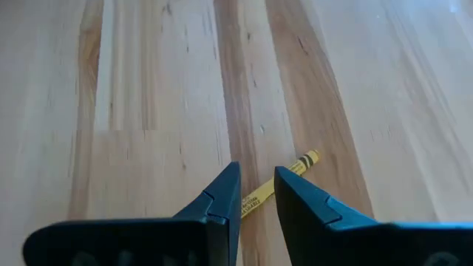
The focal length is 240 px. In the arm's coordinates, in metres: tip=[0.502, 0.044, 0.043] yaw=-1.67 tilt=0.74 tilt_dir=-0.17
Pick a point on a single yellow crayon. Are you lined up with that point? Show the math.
Single yellow crayon: at (261, 195)
Going straight down, the gripper lands at: (253, 189)
Error right in the picture ~ 0.005 m
Error up in the picture ~ -0.003 m
Picture right, in the arm's axes = (cos(yaw), sin(yaw)) = (cos(-1.67), sin(-1.67)) = (-0.099, -0.995)
Picture up, in the arm's axes = (-sin(yaw), cos(yaw)) = (0.995, -0.099)
Move = error right * picture right + error up * picture up = 0.005 * (-0.099, -0.995) + (-0.003) * (0.995, -0.099) = (-0.003, -0.005) m
Goal = tip + move = (0.502, 0.044) + (-0.003, -0.005) = (0.499, 0.039) m
Length of the move = sqrt((-0.003)**2 + (-0.005)**2) = 0.006 m
Lined up (within 0.02 m)? 0.006 < 0.02, so yes
